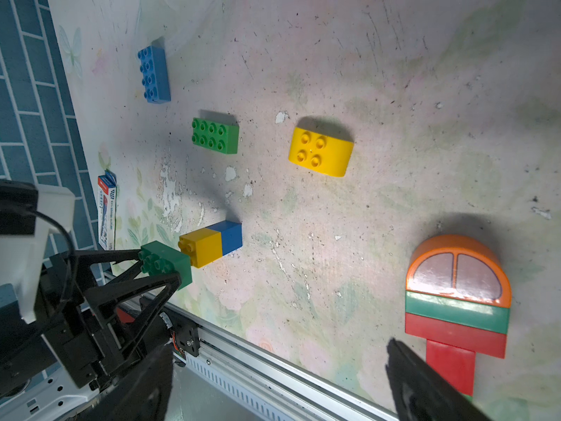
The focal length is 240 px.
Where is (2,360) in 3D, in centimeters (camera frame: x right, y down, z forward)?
(-18.9, 9.5, 15.2)

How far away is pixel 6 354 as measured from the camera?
157 mm

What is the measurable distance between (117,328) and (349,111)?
26.6cm

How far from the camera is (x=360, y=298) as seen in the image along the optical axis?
9.89 inches

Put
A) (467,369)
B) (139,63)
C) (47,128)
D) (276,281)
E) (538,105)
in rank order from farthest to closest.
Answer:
(47,128)
(139,63)
(276,281)
(467,369)
(538,105)

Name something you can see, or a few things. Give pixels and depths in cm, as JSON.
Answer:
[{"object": "held brick", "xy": [166, 264], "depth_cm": 23.2}, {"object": "blue brick", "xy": [153, 74], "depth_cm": 34.3}, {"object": "loose green brick", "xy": [215, 135], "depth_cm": 29.6}]

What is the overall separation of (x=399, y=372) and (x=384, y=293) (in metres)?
0.167

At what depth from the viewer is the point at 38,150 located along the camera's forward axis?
1.804 ft

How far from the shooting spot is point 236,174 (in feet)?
1.035

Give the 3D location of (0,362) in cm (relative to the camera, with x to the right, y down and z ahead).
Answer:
(-19.0, 9.6, 15.3)

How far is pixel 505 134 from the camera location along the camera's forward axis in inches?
6.72

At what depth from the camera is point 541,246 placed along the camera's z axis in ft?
0.559

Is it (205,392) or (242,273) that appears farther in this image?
(205,392)

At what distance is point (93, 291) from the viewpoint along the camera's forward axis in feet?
0.582

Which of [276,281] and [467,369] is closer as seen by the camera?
[467,369]

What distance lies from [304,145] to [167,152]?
0.880 ft

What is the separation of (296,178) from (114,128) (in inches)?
16.89

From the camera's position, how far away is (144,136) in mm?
422
